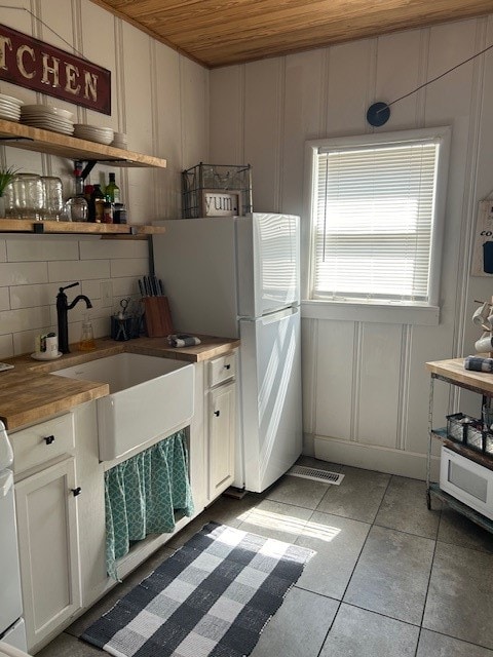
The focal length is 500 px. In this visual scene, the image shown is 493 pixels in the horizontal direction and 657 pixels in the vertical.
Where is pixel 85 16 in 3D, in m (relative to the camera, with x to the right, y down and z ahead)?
(-0.79, -1.53, 2.47)

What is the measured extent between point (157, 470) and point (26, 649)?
83cm

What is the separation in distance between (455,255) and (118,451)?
2135 mm

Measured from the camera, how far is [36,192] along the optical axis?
84.5 inches

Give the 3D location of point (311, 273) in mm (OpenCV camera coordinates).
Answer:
(429, -362, 3318)

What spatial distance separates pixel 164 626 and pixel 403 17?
313cm

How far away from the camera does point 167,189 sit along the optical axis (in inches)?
124

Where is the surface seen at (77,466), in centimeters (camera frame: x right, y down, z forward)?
(-62, 51, 185)

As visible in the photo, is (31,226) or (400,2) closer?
(31,226)

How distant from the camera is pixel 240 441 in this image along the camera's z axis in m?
2.90

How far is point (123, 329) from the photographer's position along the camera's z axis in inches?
107

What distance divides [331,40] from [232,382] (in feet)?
6.87

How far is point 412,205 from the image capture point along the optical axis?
298cm

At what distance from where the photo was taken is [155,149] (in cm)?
302

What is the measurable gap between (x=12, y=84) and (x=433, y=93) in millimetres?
2180

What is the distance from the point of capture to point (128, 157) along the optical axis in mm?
2395

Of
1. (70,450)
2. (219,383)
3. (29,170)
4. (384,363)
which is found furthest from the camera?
(384,363)

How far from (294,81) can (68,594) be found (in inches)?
119

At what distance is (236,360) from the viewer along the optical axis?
2.82 m

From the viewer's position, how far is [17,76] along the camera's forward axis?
216 centimetres

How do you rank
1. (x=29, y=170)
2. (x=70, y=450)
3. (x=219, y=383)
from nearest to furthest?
(x=70, y=450) < (x=29, y=170) < (x=219, y=383)

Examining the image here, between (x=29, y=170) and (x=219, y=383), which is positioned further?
(x=219, y=383)
